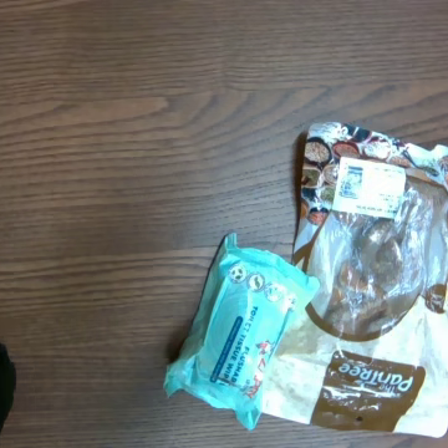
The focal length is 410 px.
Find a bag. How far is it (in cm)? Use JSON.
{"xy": [258, 288], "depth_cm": 29.5}
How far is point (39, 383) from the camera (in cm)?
31.0
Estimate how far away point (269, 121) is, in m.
0.33
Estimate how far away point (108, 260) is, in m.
0.32
